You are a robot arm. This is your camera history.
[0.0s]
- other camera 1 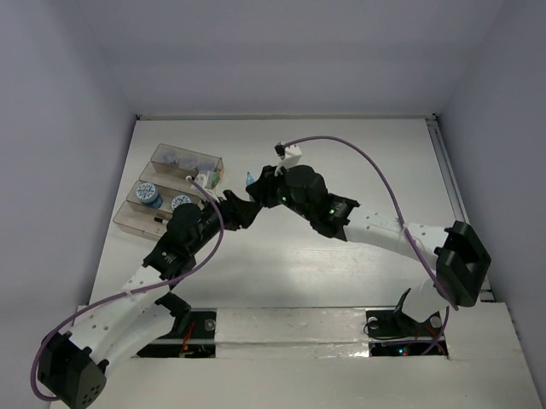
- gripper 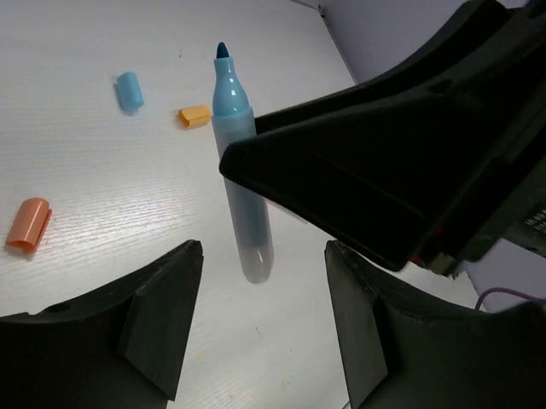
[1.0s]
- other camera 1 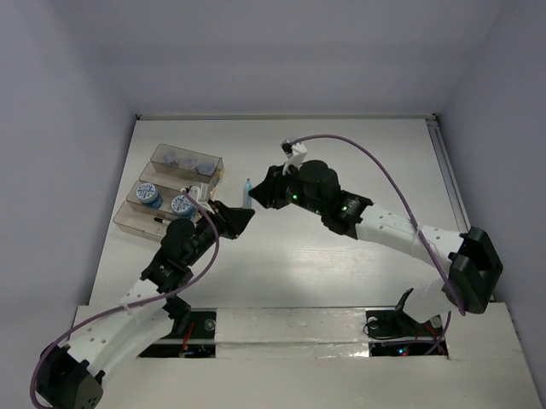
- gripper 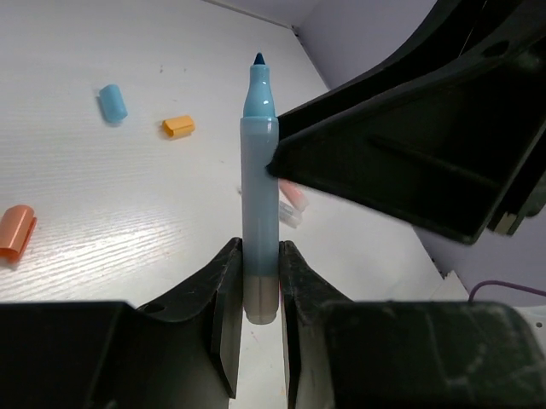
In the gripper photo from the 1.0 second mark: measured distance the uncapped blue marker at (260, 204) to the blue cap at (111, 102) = 0.33 m
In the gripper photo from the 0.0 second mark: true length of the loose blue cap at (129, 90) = 0.05 m
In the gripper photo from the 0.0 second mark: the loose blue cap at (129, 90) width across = 0.03 m
